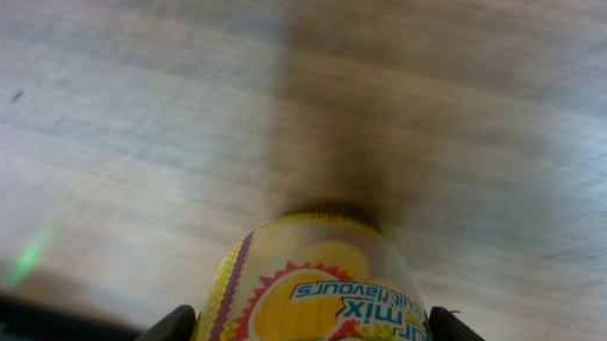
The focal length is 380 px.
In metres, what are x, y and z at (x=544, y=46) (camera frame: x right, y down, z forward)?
(0.038, -0.020, 0.060)

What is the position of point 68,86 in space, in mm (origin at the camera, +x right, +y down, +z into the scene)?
(-56, -20, 92)

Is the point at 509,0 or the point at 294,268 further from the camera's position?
the point at 294,268

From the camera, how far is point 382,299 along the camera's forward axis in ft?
0.25

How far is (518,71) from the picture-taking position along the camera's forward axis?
0.06m

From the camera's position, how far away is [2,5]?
78mm

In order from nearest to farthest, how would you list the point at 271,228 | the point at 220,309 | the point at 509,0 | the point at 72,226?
the point at 509,0, the point at 220,309, the point at 271,228, the point at 72,226

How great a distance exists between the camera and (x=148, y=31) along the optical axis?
0.246ft

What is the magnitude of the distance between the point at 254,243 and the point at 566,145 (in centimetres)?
7.1

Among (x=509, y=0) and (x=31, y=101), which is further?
(x=31, y=101)

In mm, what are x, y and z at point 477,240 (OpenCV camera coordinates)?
(48, 19, 103)

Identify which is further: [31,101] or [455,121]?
[31,101]

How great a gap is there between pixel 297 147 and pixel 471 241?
56 millimetres

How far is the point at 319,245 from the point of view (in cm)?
8.8

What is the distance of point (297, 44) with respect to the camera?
2.75 inches

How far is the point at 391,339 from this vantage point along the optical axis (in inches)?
2.68

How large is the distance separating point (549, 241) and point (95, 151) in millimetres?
127

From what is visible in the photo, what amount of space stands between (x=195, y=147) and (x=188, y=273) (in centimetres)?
9.0

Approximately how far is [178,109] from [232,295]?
44mm

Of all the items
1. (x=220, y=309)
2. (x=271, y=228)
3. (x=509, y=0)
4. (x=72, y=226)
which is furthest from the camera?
(x=72, y=226)

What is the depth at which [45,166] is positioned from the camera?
12.4cm

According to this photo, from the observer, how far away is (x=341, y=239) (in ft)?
0.30
